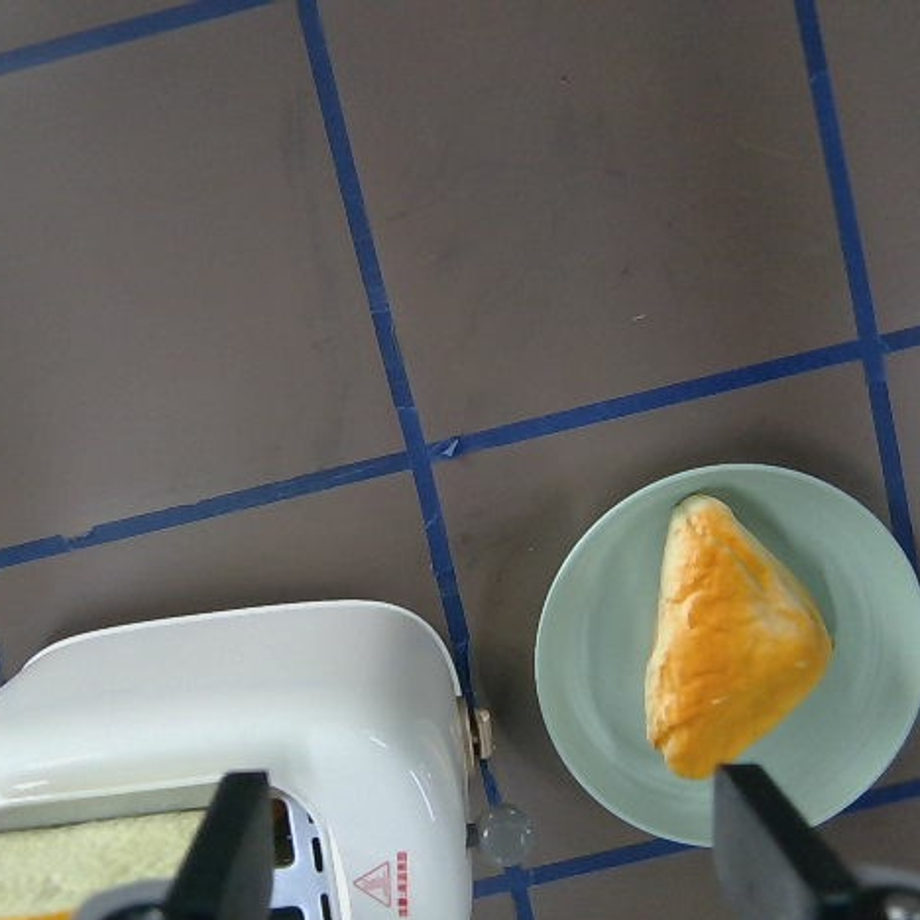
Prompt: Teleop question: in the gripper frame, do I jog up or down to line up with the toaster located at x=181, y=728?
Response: Down.

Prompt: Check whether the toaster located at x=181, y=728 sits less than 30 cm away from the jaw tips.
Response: Yes.

